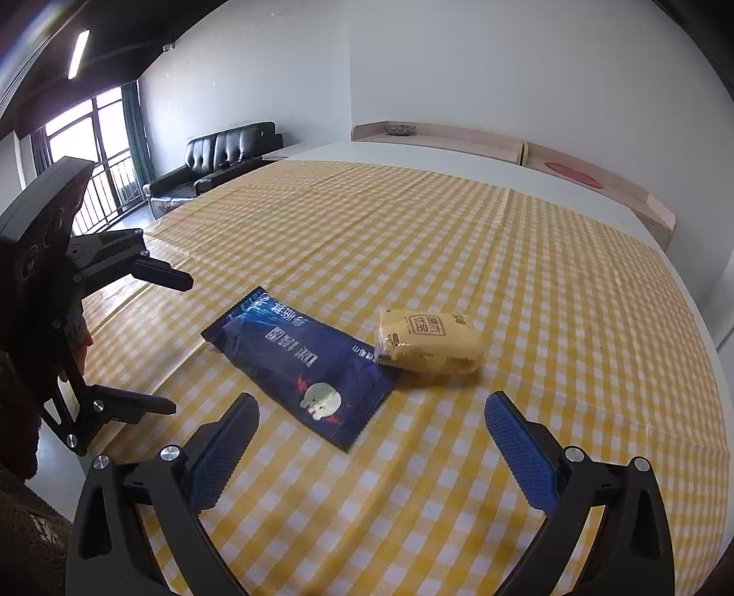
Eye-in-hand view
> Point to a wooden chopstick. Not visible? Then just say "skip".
skip
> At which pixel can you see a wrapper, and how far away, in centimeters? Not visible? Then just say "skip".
column 303, row 362, 20.0 cm
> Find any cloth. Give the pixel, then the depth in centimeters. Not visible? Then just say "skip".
column 550, row 298, 26.9 cm
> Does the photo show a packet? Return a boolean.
True
